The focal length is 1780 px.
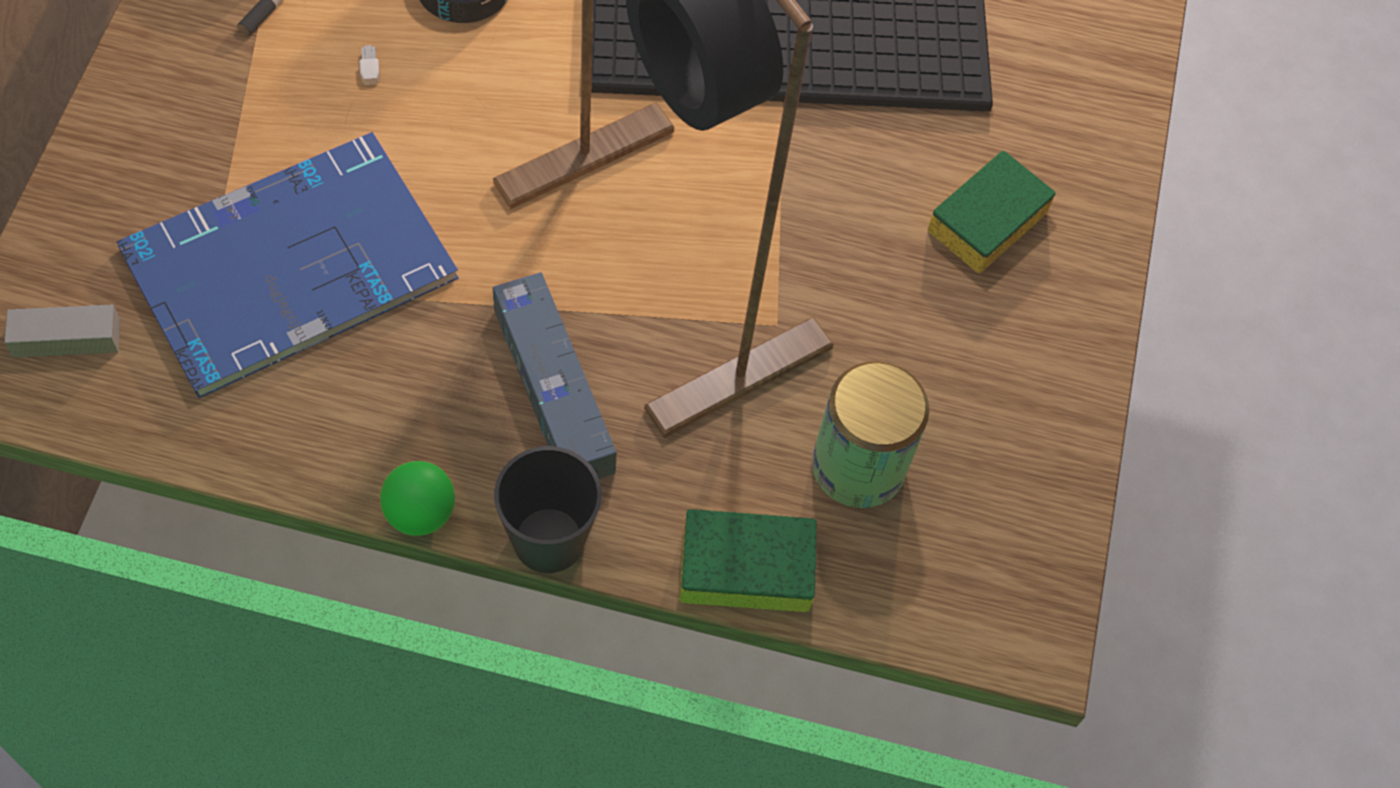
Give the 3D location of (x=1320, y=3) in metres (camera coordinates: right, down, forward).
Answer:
(0.878, -0.553, 2.513)

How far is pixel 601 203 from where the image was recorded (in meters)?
1.49

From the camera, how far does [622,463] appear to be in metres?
1.38

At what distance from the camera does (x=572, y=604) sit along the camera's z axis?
2024 mm

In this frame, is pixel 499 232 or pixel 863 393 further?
pixel 499 232

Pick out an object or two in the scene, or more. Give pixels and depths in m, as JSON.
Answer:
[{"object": "cup", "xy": [548, 506], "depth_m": 1.349}, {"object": "sponge", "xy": [748, 560], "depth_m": 1.313}]

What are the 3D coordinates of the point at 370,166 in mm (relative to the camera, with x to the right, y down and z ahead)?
(-273, -189, 1472)

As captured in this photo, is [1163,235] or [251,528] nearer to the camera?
[251,528]

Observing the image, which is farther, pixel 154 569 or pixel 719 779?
pixel 719 779

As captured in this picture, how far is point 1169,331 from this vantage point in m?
2.25

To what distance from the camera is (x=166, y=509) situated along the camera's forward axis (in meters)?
2.04

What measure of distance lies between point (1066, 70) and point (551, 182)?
0.48 metres

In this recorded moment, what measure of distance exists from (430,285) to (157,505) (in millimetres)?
767

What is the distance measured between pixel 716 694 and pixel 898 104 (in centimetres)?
75.0

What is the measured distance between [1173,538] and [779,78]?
1.20m

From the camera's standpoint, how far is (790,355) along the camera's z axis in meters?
1.42

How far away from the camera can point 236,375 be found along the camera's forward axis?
1384 mm

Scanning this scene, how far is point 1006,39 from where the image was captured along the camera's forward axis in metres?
1.60
